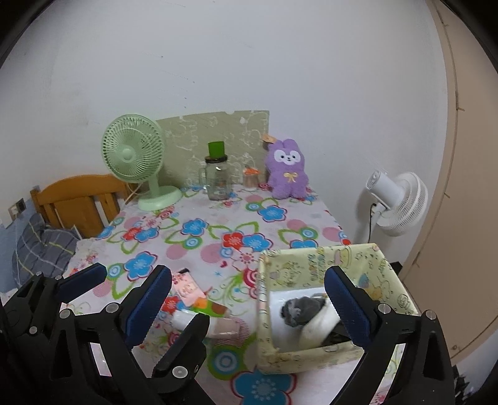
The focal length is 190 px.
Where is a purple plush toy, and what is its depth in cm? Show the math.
Position in the image: (284, 162)
Opposite edges: (269, 172), (303, 167)
Span in the image = √((303 − 269)² + (172 − 167)²) = 34 px
True span ≈ 11.7 cm
Depth = focal length × true span / span in the image = 190 × 11.7 / 34 = 65.4 cm
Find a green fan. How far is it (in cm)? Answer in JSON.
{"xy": [132, 141], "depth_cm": 43.1}
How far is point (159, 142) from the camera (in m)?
0.470
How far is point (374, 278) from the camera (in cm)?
24.3
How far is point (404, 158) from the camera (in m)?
0.691
